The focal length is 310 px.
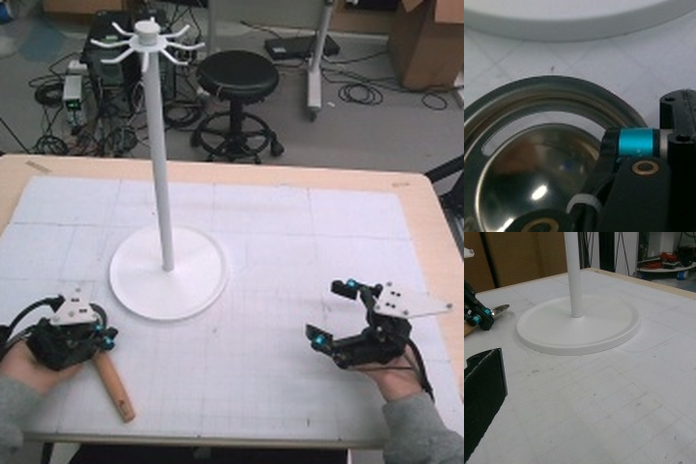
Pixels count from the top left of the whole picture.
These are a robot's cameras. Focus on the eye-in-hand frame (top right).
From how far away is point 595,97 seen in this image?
0.332ft

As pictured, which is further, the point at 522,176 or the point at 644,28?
the point at 644,28

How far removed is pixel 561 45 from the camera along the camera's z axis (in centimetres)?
13.2

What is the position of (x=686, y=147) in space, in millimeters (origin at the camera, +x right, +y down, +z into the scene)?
(23, 7, 65)

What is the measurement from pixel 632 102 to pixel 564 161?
37 mm

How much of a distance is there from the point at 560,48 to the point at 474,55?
0.04 metres

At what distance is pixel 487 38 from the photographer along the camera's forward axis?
14.1 cm

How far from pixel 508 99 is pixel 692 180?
59 millimetres

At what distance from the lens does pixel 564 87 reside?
101 mm

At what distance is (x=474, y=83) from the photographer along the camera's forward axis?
13.3 centimetres

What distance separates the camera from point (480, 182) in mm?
91

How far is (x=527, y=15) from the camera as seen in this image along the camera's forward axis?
0.410 feet

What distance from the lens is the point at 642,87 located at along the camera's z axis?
4.59 inches

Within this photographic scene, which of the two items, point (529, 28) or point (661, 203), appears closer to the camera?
point (661, 203)

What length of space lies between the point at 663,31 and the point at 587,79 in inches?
1.45

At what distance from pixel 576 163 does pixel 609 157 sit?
22 mm

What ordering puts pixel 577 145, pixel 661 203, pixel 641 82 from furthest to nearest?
pixel 641 82 > pixel 577 145 > pixel 661 203

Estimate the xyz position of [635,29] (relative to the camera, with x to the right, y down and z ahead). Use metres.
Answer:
(0.022, -0.035, 0.125)

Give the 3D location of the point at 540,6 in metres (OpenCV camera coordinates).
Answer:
(-0.015, -0.042, 0.126)

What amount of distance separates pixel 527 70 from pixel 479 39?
0.088ft

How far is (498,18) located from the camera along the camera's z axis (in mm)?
129

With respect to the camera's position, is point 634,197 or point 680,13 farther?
point 680,13

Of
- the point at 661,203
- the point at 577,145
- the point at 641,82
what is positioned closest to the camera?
the point at 661,203
